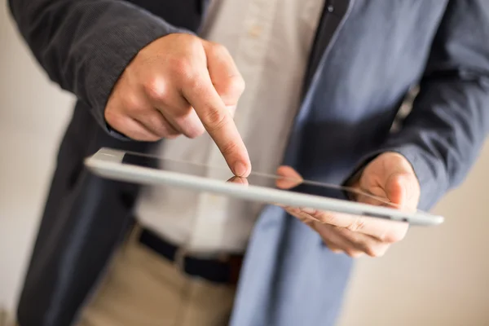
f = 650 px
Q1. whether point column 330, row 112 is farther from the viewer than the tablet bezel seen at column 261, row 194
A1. Yes.

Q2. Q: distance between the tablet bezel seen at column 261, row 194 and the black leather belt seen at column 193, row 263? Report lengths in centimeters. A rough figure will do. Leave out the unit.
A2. 33

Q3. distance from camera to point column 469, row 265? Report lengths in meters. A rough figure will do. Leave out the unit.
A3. 0.94

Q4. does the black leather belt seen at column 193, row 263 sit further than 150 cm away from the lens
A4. No.

